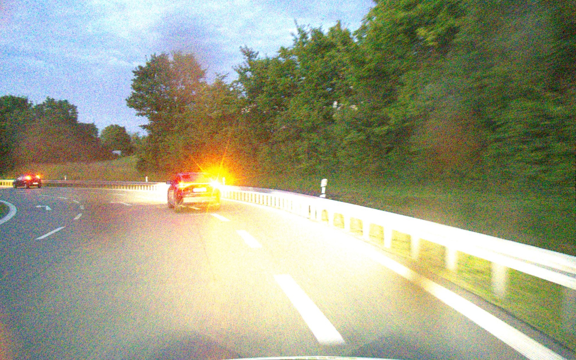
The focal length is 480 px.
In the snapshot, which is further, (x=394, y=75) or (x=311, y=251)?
(x=394, y=75)

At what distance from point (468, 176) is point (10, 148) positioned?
7284cm

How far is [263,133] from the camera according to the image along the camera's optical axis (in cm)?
3423

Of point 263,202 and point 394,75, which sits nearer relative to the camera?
point 394,75

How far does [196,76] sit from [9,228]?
3505cm

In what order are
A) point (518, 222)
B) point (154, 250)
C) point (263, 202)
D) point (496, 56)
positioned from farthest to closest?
point (263, 202)
point (496, 56)
point (154, 250)
point (518, 222)

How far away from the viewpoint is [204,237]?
12.3 meters

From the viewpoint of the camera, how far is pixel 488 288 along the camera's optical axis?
6.39m

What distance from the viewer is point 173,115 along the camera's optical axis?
4865 cm

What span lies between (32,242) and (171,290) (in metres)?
7.49

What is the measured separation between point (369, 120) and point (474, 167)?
261 inches

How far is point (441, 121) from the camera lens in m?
16.6

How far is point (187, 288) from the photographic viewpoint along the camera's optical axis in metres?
6.73

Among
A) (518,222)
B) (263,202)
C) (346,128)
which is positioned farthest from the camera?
(263,202)

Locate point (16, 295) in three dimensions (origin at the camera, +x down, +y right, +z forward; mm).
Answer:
(1498, -3678, 6451)

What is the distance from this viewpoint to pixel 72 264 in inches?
350

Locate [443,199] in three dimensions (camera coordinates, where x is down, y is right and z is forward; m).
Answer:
(0.59, 4.22, 13.55)

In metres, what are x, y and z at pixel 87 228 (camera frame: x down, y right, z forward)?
(1.56, -6.54, 15.41)

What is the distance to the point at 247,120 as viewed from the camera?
36.0m

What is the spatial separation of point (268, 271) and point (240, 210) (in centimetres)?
1298

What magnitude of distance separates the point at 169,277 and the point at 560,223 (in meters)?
6.81

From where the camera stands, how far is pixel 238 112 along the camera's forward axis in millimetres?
34178
